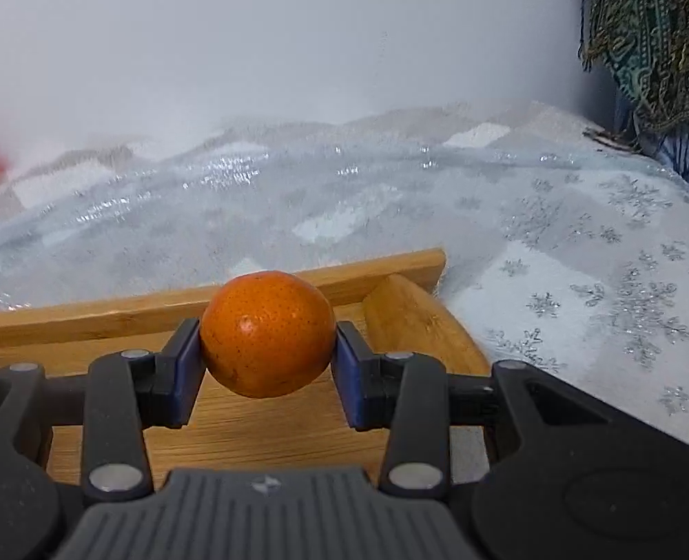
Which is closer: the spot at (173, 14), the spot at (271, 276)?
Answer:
spot at (271, 276)
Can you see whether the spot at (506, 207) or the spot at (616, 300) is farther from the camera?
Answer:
spot at (506, 207)
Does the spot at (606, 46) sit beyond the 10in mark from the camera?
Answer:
Yes.
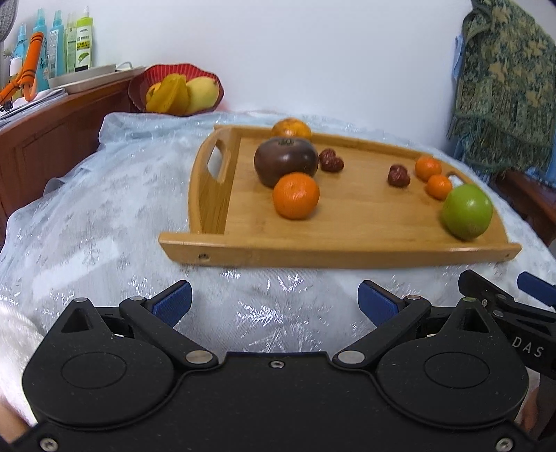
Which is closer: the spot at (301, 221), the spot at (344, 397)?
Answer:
spot at (344, 397)
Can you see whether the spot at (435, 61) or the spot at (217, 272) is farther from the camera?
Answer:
spot at (435, 61)
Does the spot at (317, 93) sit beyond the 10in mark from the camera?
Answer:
Yes.
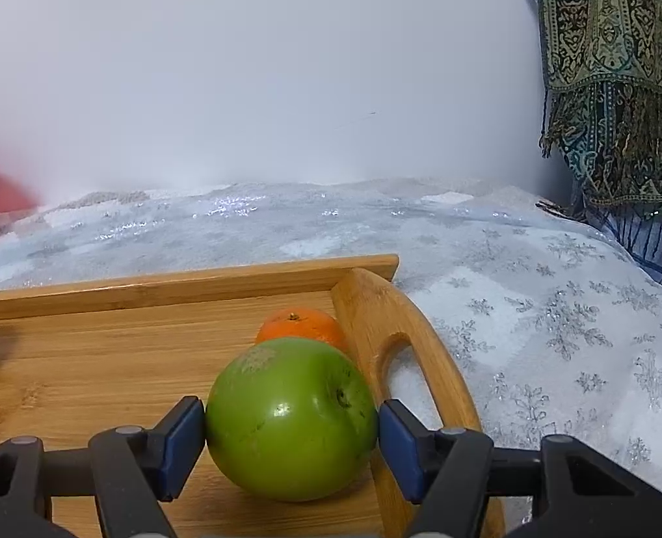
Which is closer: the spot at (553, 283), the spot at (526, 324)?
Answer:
spot at (526, 324)
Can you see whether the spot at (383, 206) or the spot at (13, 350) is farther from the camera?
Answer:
spot at (383, 206)
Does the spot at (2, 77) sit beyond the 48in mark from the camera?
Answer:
No.
